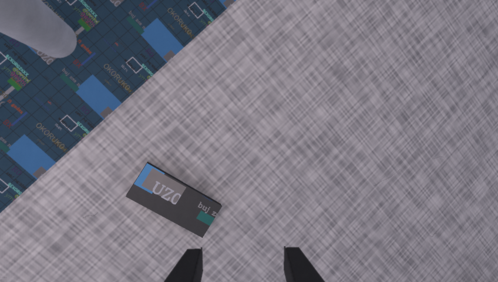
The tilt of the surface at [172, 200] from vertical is 90°.
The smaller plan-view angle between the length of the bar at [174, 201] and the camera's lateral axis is 33°.
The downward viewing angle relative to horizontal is 75°.
